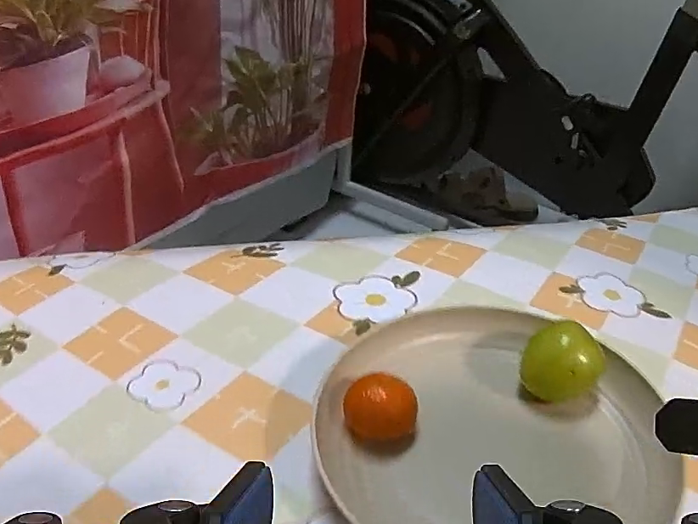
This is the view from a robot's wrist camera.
Query: If depth keying removed only the more distant of the small mandarin near column 379, row 403 and the exercise bike near column 431, row 104, would the exercise bike near column 431, row 104 stay in the picture? Return JSON.
Result: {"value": "no"}
Query: If x-coordinates increased from the right edge toward the left edge, would the small mandarin near column 379, row 403 have a lower x-coordinate than the green fruit near column 563, row 361? Return JSON.
Result: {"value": "no"}
Query: Using top-left origin pixel coordinates, which of the green fruit near column 563, row 361 or the exercise bike near column 431, row 104 has the maximum vertical coordinate? Return JSON.
Result: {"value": "the green fruit"}
Query: When the wrist drifts right in the image from above the small mandarin near column 379, row 403, is it going away from or toward the green fruit near column 563, row 361? Return JSON.
Result: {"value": "toward"}
